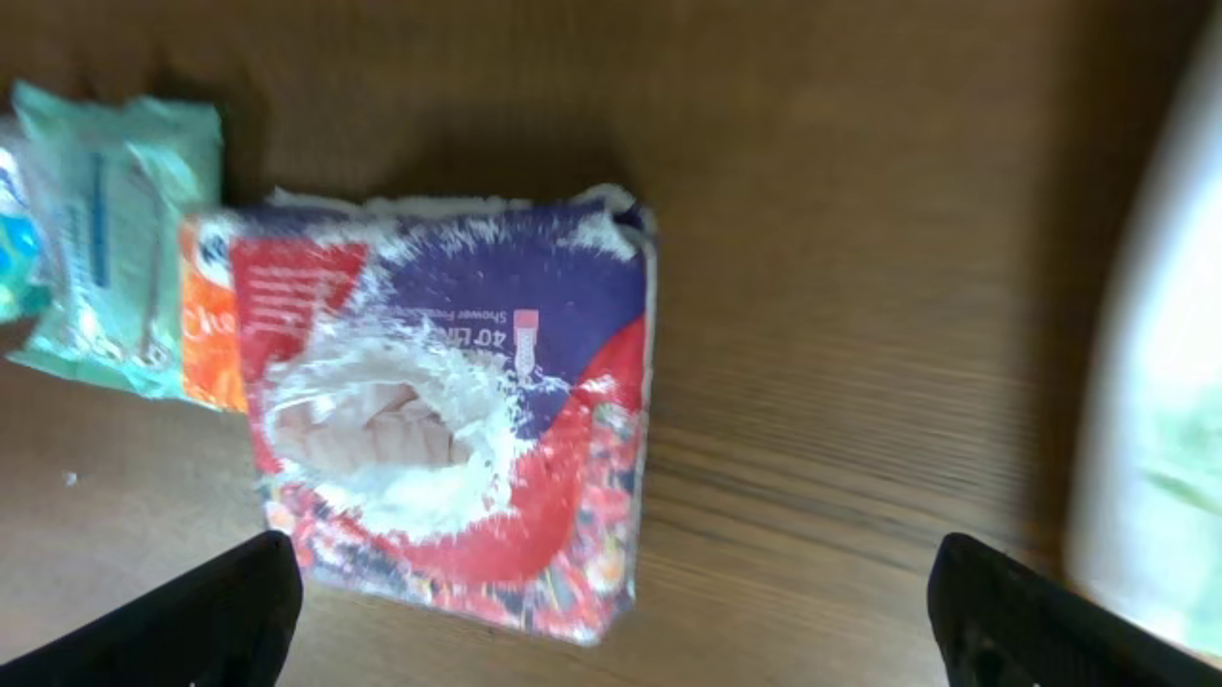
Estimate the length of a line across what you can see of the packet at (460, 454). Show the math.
Real span ≈ 11.5 cm
Opposite edges: (439, 217), (476, 616)
Span in the image = √((476 − 439)² + (616 − 217)²) = 401 px
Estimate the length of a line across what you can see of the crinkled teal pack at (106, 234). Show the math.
Real span ≈ 11.2 cm
Opposite edges: (91, 382), (120, 107)
Span in the image = √((120 − 91)² + (382 − 107)²) = 277 px
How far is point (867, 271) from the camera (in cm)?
18.1
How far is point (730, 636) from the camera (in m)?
0.215
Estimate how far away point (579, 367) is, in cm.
15.3
